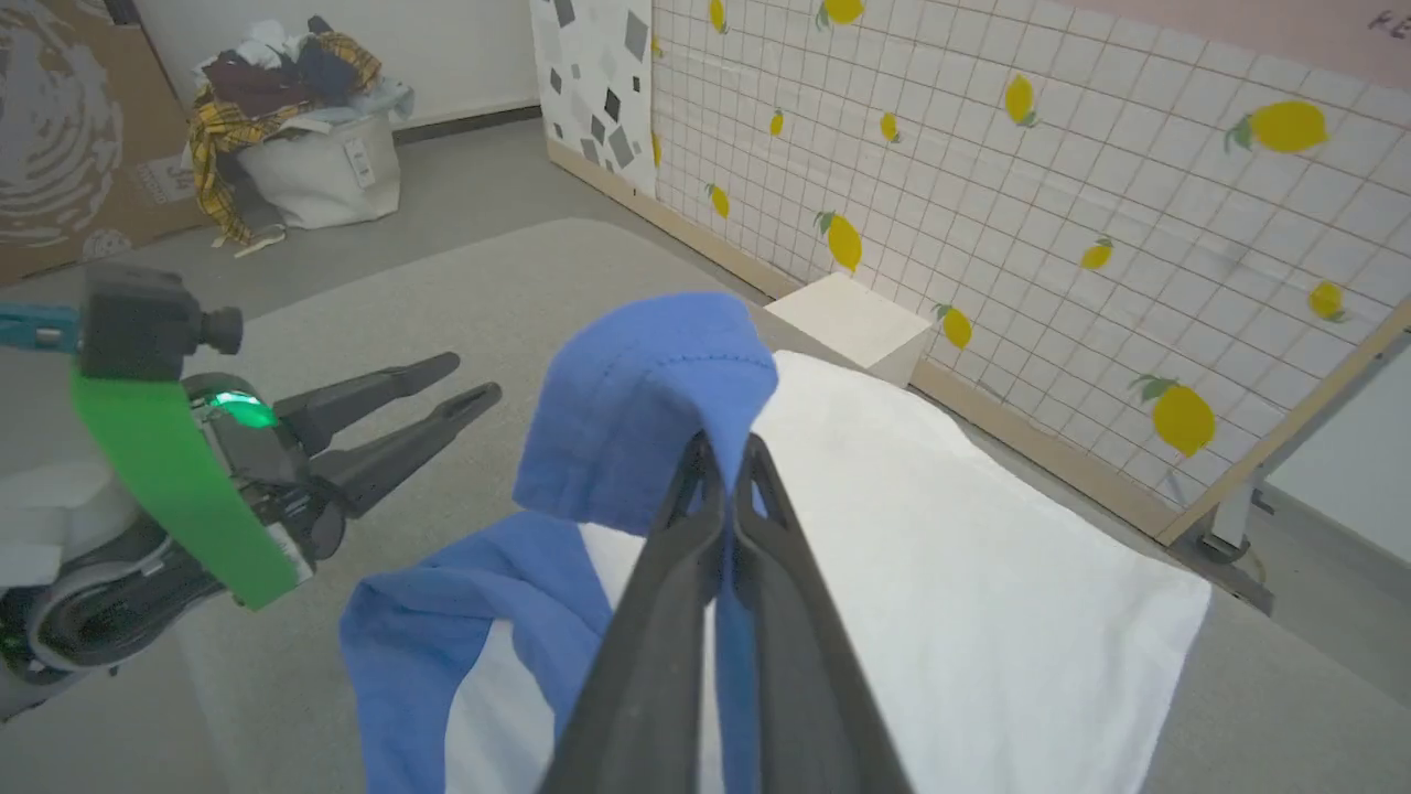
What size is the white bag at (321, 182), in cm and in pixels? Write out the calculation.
Actual size ≈ 24.7 cm
Endpoints: (313, 124), (327, 225)
Size in pixels = √((327 − 313)² + (225 − 124)²) = 102 px
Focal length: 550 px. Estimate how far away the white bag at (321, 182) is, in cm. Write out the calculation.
Distance = focal length × actual size ÷ size in pixels = 550 × 24.7 ÷ 102 = 133.2 cm
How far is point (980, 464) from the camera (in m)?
0.41
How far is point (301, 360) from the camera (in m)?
0.45
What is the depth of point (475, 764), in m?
0.25
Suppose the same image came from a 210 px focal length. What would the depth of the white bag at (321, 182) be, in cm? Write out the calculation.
Distance = focal length × actual size ÷ size in pixels = 210 × 24.7 ÷ 102 = 50.9 cm
